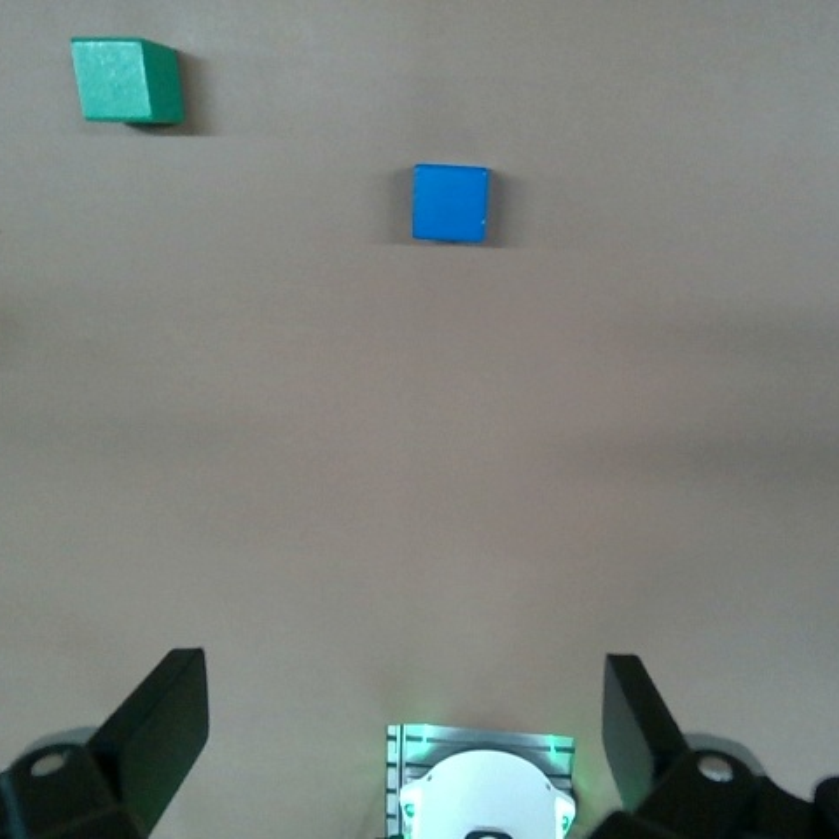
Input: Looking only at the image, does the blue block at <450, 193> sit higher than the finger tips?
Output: Yes.
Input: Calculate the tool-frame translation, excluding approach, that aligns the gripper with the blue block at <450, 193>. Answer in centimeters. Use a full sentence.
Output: The sideways and vertical offset from the gripper's axis to the blue block at <450, 193> is 0.9 centimeters right and 18.1 centimeters up.
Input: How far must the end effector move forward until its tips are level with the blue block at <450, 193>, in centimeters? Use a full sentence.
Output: Along where the gripper points, the separation between its tips and the blue block at <450, 193> is 32.3 centimeters.
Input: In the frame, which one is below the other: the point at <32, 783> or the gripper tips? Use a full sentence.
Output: In the frame, the point at <32, 783> is below the gripper tips.
